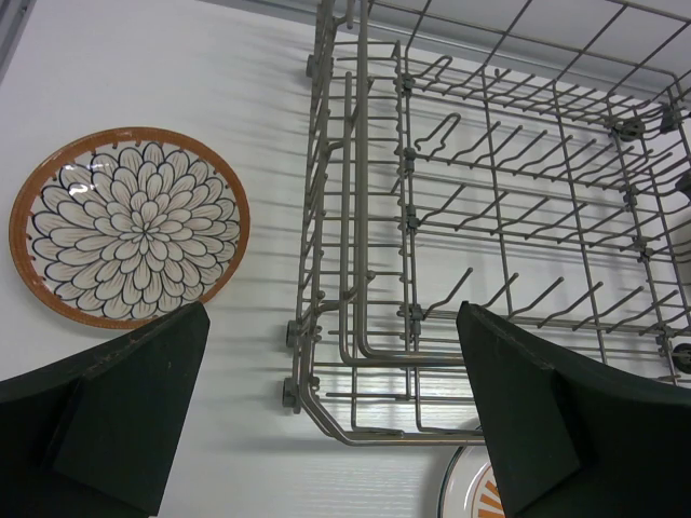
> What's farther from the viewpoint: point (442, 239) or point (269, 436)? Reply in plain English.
Of the two, point (442, 239) and point (269, 436), the farther is point (442, 239).
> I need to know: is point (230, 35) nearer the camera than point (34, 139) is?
No.
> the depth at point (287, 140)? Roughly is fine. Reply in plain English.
The distance from the camera to point (287, 140) is 0.49 m.
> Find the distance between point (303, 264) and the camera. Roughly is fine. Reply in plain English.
From where the picture was taken, point (303, 264) is about 0.38 m away.
